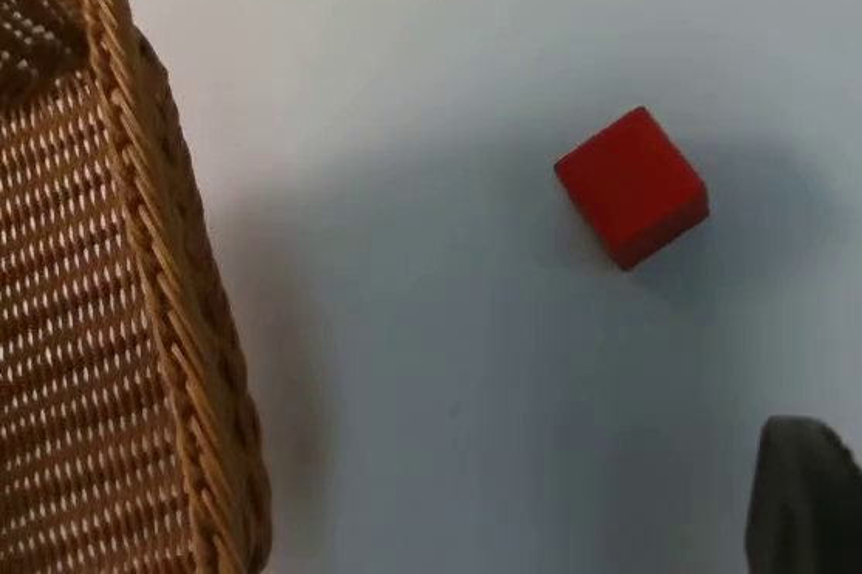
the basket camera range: 415 millimeters.
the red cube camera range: 415 millimeters.
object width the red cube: 50 millimeters.
